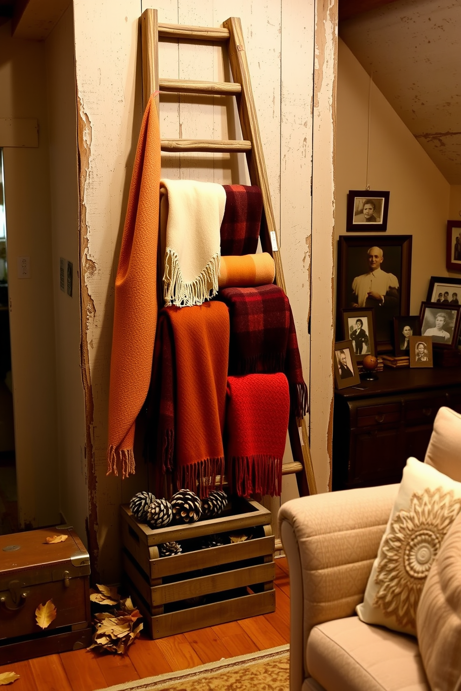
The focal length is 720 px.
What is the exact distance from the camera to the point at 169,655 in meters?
2.21

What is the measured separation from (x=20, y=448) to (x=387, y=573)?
1960mm

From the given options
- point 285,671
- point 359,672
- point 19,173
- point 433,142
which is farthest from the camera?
point 433,142

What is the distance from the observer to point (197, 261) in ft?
7.75

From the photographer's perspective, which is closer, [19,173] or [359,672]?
[359,672]

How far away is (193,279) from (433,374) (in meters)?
1.54

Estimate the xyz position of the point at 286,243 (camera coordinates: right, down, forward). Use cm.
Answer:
(21, -38, 271)

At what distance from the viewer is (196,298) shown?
237 centimetres

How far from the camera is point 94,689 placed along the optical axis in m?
2.05

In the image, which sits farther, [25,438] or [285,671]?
[25,438]

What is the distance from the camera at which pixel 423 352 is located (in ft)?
11.6

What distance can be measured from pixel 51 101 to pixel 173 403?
1.38 metres

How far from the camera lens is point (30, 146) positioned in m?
2.94

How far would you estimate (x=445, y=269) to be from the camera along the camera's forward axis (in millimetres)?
3820

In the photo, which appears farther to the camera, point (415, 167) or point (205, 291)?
point (415, 167)

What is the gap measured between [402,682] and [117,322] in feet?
4.43

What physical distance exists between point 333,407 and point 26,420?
4.32 feet

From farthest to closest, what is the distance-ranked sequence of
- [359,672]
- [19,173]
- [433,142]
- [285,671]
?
[433,142]
[19,173]
[285,671]
[359,672]

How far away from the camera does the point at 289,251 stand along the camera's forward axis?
272 cm

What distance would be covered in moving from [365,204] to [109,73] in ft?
5.20

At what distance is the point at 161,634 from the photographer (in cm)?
230

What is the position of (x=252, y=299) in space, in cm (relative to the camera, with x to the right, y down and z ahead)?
(7, -16, 242)

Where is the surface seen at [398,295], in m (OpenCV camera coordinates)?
(0.86, -0.26, 3.68)
